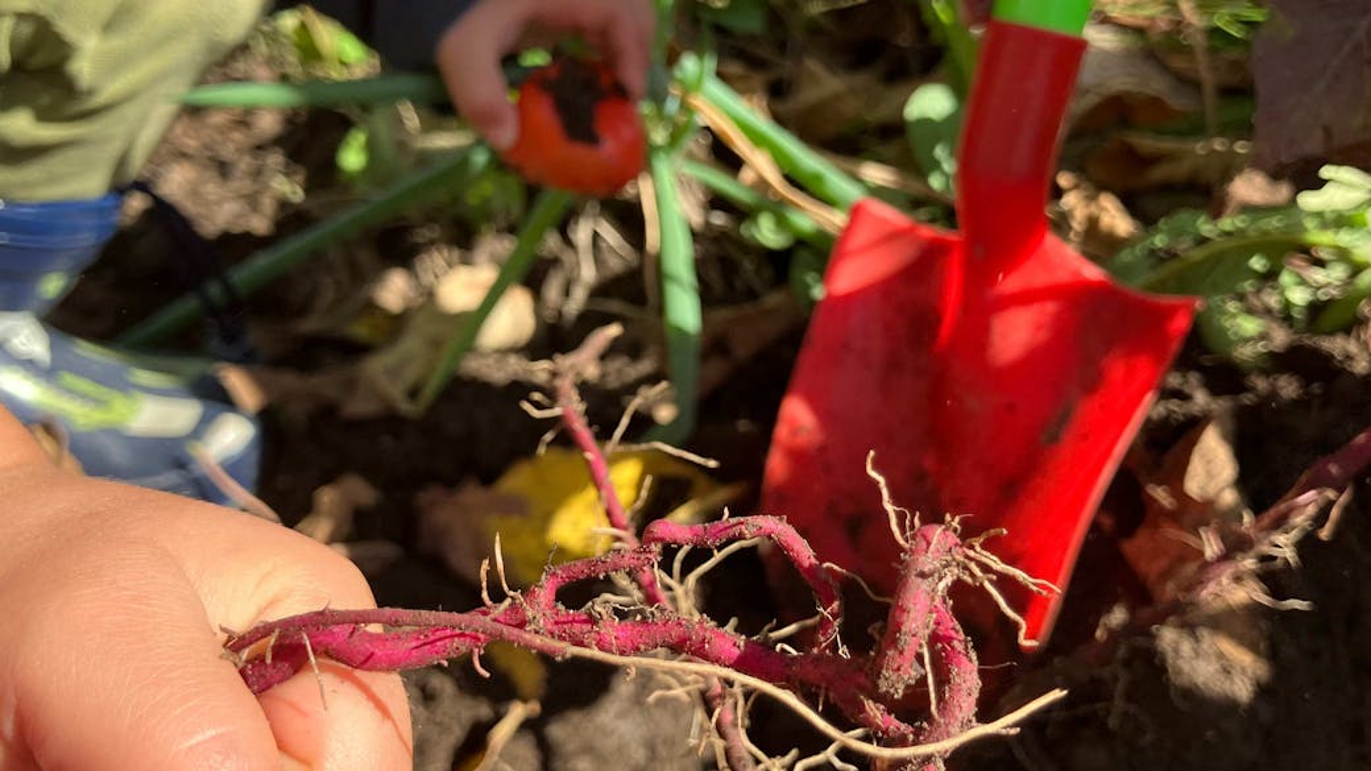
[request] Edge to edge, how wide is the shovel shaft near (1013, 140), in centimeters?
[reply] About 3.3 cm
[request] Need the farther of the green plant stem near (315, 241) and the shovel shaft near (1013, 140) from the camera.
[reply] The green plant stem
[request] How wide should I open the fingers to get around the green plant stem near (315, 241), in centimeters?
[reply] About 1.0 cm
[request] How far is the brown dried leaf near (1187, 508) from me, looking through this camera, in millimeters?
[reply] About 639 mm
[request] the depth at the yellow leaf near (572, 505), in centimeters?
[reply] About 67.6 cm
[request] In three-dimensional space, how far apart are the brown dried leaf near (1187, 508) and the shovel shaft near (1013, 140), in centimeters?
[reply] About 15.2 cm
